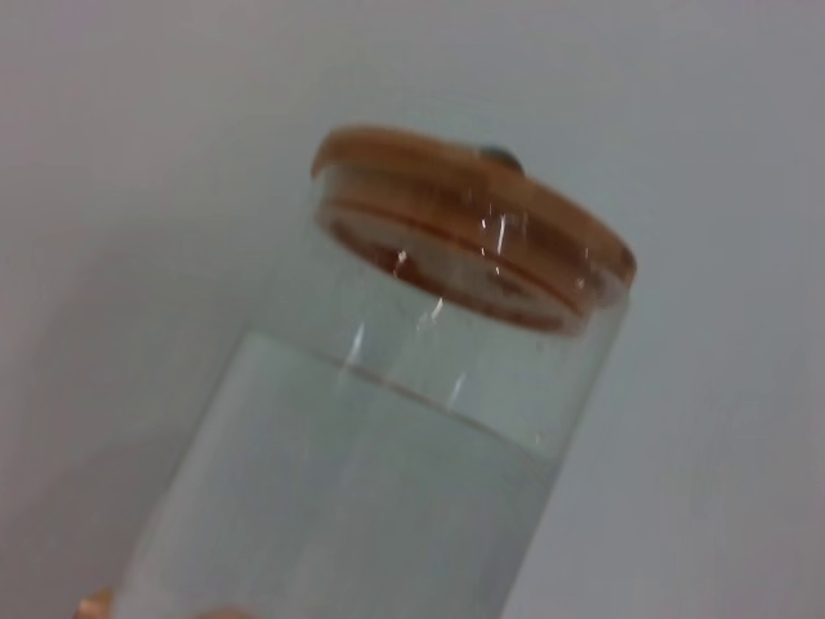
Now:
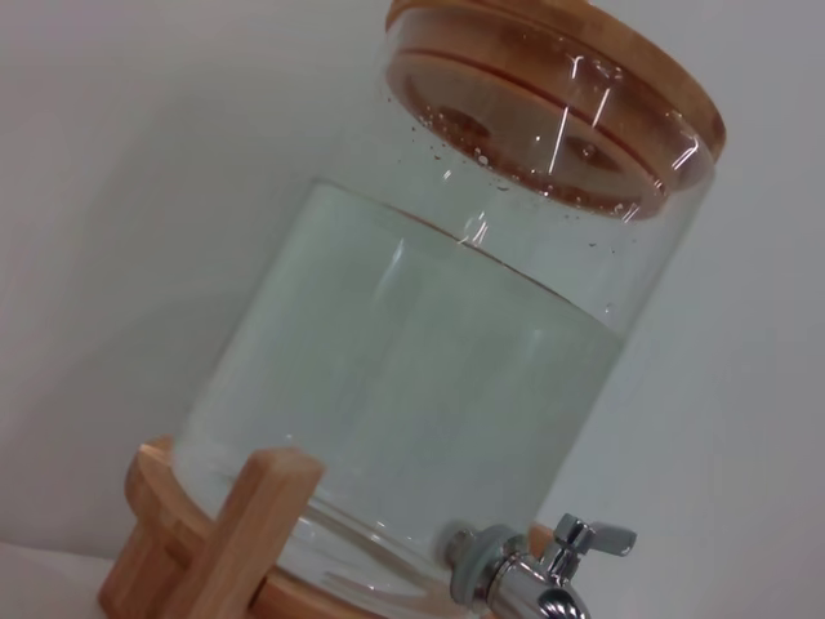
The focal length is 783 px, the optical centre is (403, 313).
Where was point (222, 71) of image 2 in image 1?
[160, 213]
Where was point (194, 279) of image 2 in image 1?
[137, 415]
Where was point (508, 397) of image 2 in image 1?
[445, 534]
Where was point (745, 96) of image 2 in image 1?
[667, 200]
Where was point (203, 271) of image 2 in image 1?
[146, 406]
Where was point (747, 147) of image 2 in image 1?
[673, 247]
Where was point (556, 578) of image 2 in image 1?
out of view
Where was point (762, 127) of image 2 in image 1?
[686, 227]
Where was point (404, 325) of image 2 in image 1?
[338, 470]
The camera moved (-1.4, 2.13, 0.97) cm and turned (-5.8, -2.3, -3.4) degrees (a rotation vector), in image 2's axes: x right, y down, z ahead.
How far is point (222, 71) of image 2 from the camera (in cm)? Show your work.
Same point in image 1: (160, 213)
Lens distortion: small
With the camera's turn undone = (160, 213) rotated by (5.8, 2.3, 3.4) degrees = (199, 119)
Disparity in y = 119 - 71 = 48 px
Pixels from centre = 119 - 313 = -194 px
Depth = (focal length * move down - pixels from centre * move ahead) / disparity = (783 * 2.13 - (-194) * 0.97) / 48 = (1667.79 - (-188.18)) / 48 = 1855.97 / 48 = 38.7 cm
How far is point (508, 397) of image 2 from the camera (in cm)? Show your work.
Same point in image 1: (445, 534)
Lens distortion: small
With the camera's turn undone = (445, 534) rotated by (5.8, 2.3, 3.4) degrees = (465, 454)
Disparity in y = 454 - 397 = 57 px
Pixels from centre = 454 - 313 = 141 px
Depth = (focal length * move down - pixels from centre * move ahead) / disparity = (783 * 2.13 - 141 * 0.97) / 57 = (1667.79 - 136.77) / 57 = 1531.02 / 57 = 26.9 cm
